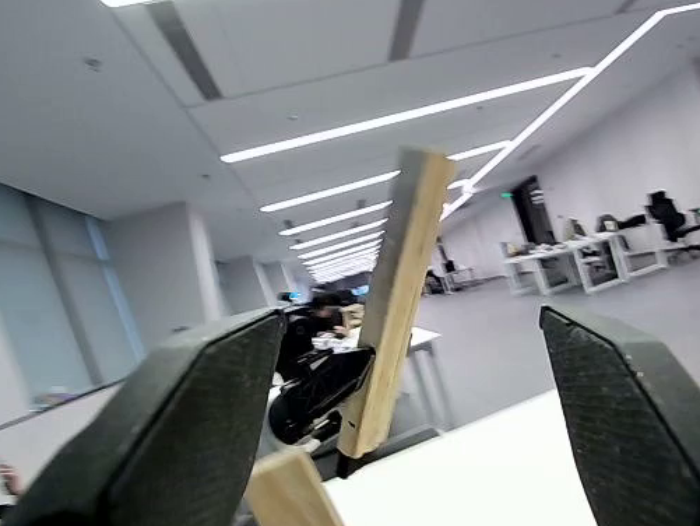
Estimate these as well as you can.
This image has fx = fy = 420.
The camera sees the spot at pixel [340, 406] at a depth of 30.4 centimeters.
Measured from the camera, the spot at pixel [280, 416] is 29.6 centimeters away.
In this image, the depth of the spot at pixel [426, 182] is roughly 31.2 centimeters.
Between the spot at pixel [379, 374] and the spot at pixel [633, 388], the one more in the foreground is the spot at pixel [633, 388].
The range from the camera to the spot at pixel [260, 410] is 9.0 centimeters.
In camera coordinates, the spot at pixel [220, 368] has a depth of 7.5 centimeters.
The distance from the spot at pixel [633, 388] to the spot at pixel [426, 182] is 26.6 centimeters.
